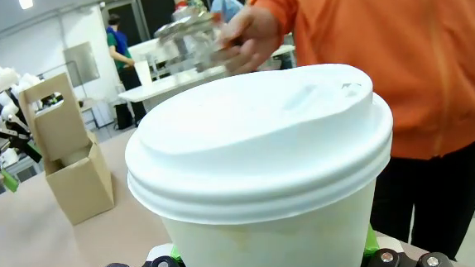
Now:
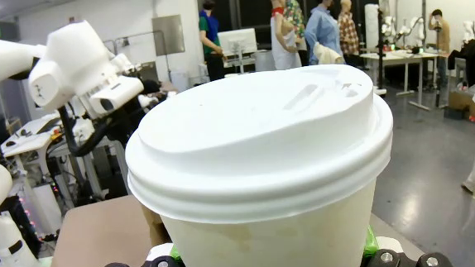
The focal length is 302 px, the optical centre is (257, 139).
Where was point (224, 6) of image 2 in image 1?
[131, 24]
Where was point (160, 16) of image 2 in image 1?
[70, 47]
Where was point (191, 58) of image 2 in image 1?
[107, 82]
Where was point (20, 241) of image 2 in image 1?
out of view
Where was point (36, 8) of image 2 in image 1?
out of view
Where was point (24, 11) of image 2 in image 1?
out of view
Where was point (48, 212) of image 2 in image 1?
out of view
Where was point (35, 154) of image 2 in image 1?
out of view
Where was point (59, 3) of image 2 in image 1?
out of view
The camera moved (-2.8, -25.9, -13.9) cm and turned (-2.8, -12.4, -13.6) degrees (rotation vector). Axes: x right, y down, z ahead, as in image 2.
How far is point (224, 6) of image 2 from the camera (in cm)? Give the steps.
Match in image 1: (131, 24)
Lens distortion: too large to triangulate
Depth ≈ 601.1 cm
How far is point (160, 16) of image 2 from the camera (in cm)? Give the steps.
Match in image 1: (70, 47)
Lens distortion: too large to triangulate
Depth ≈ 575.9 cm
